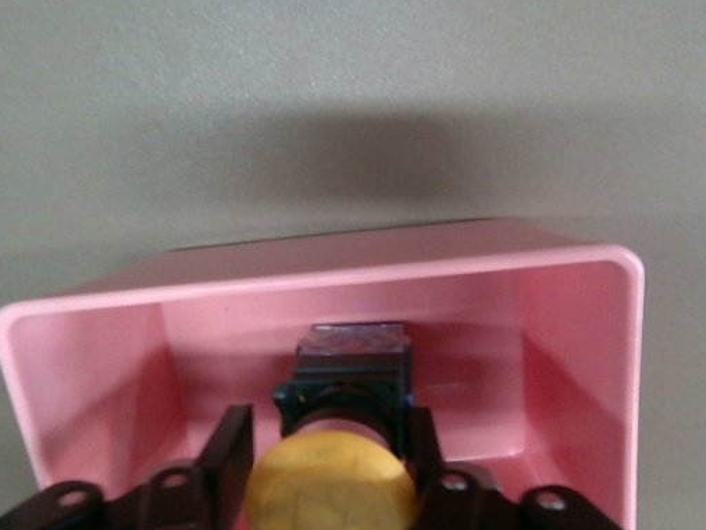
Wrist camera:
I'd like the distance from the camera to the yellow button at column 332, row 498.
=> 4.7 inches.
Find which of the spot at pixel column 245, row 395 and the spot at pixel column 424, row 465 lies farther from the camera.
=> The spot at pixel column 245, row 395.
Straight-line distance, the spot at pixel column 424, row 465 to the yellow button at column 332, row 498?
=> 0.9 inches.
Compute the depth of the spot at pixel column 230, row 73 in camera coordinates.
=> 6.8 inches.
